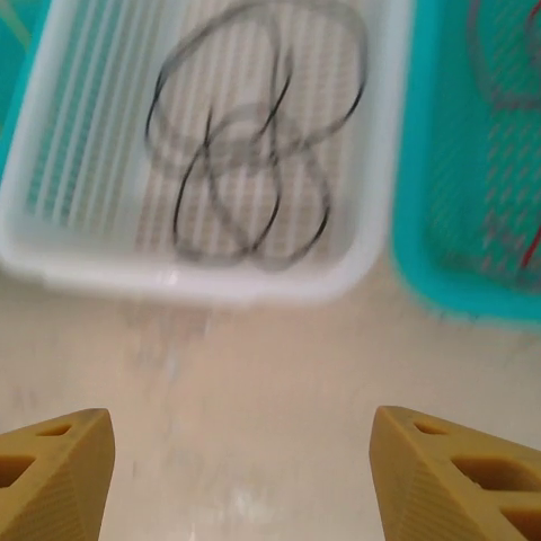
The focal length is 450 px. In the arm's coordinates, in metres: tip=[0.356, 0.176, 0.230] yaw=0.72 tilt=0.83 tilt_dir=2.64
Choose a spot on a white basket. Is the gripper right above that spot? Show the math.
White basket: at (85, 207)
Where the gripper would land: (362, 412)
Error right in the picture ≈ -0.200 m
Error up in the picture ≈ 0.157 m
Picture right, in the arm's axes = (cos(yaw), sin(yaw)) = (cos(0.72), sin(0.72)) = (0.752, 0.659)
Picture up, in the arm's axes = (-sin(yaw), cos(yaw)) = (-0.659, 0.752)
Move = error right × picture right + error up × picture up = -0.200 × (0.752, 0.659) + 0.157 × (-0.659, 0.752) = (-0.254, -0.014) m
Goal = tip + move = (0.356, 0.176) + (-0.254, -0.014) = (0.102, 0.162) m
Distance to move = √((-0.254)² + (-0.014)²) = 0.254 m
Lined up (within 0.02 m)? 0.254 ≥ 0.02, so no
